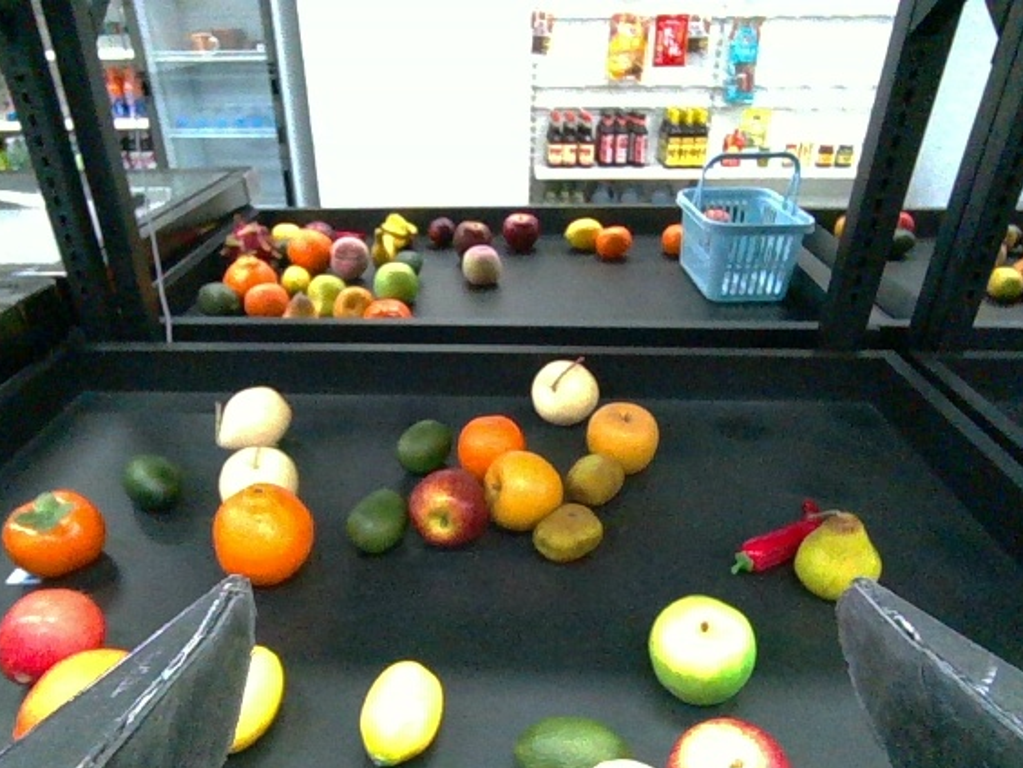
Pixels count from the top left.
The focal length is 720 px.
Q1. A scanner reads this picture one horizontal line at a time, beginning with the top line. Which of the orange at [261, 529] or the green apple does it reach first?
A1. the orange

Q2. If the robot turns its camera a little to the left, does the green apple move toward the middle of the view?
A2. no

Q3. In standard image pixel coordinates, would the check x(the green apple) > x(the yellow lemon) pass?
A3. yes

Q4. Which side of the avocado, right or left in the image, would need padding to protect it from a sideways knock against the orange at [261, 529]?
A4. left

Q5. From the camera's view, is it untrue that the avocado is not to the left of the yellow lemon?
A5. no

